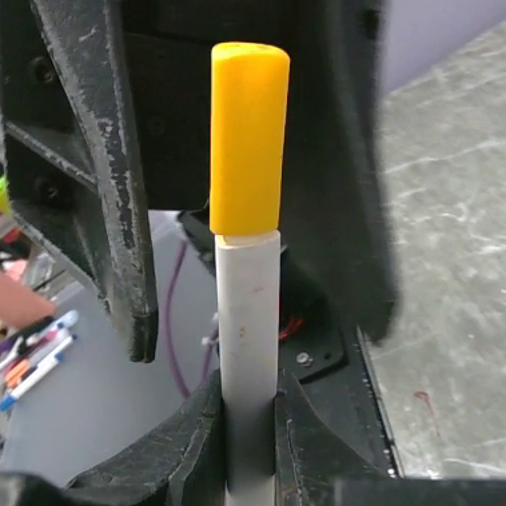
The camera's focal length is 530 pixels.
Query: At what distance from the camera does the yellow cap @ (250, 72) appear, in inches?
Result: 3 in.
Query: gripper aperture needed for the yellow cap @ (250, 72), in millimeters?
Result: Best guess: 12 mm.
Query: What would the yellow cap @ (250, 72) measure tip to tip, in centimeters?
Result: Somewhere around 3 cm.
